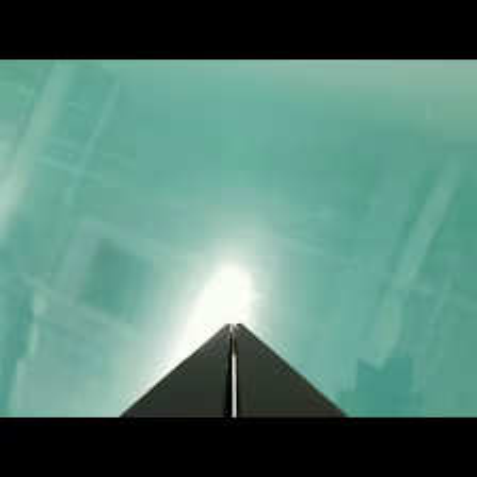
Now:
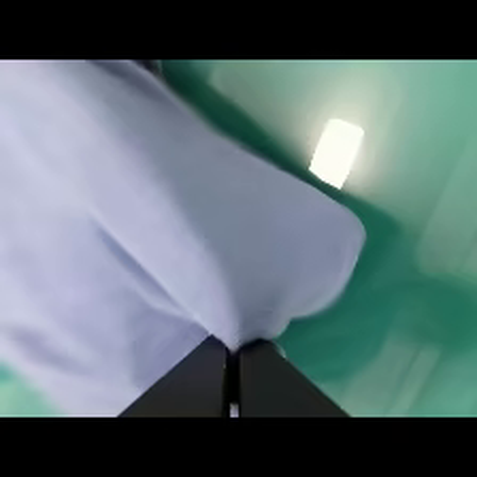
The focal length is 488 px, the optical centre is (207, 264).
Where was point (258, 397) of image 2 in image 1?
on the gripper
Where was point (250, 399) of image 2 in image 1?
on the gripper
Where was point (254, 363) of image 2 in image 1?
on the gripper
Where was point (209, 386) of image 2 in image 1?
on the gripper
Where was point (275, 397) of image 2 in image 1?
on the gripper
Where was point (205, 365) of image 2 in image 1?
on the gripper
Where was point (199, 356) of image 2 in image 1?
on the gripper
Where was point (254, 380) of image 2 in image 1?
on the gripper
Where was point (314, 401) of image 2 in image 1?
on the gripper
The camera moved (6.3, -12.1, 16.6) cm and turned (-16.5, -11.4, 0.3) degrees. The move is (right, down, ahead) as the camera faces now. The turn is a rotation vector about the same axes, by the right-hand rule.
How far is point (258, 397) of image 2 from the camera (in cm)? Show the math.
Same point in image 1: it moves with the camera, so can't triangulate
Estimated depth ≈ 11.3 cm
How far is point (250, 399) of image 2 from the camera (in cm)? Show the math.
Same point in image 1: it moves with the camera, so can't triangulate
Estimated depth ≈ 11.4 cm
